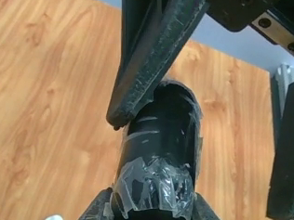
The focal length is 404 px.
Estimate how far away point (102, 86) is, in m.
0.617
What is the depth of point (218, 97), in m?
0.706
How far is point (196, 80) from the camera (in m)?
0.714
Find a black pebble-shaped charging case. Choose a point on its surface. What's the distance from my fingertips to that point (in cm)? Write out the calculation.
Where the fingertips would meet: pixel (150, 198), depth ≈ 14.9 cm
Black pebble-shaped charging case: pixel (154, 175), depth ≈ 11.1 cm
Forward = object depth − fingertip depth = 11.1 − 14.9 = -3.8 cm
Right of the fingertips ≈ 0.2 cm
Down from the fingertips ≈ -1.1 cm
Distance = √(forward² + right² + down²) = √((-3.8)² + 0.2² + (-1.1)²) = 4.0 cm
